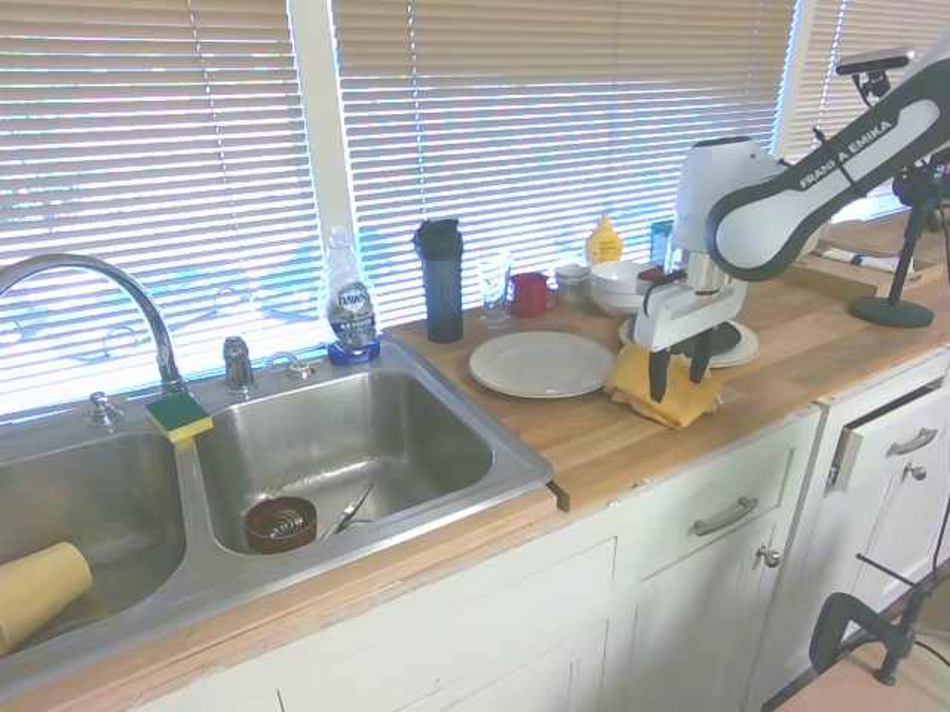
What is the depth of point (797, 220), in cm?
57.6
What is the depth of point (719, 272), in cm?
73.8
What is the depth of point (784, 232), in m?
0.584
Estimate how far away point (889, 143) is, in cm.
51.9
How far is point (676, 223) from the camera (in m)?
0.749
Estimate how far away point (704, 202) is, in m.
0.702
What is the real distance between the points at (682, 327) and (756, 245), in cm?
19.5
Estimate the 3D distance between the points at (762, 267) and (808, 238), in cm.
4.9
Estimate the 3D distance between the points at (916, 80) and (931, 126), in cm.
4.1
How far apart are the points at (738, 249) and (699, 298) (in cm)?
17.7
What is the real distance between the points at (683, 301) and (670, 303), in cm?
2.9
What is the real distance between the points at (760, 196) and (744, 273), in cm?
8.1
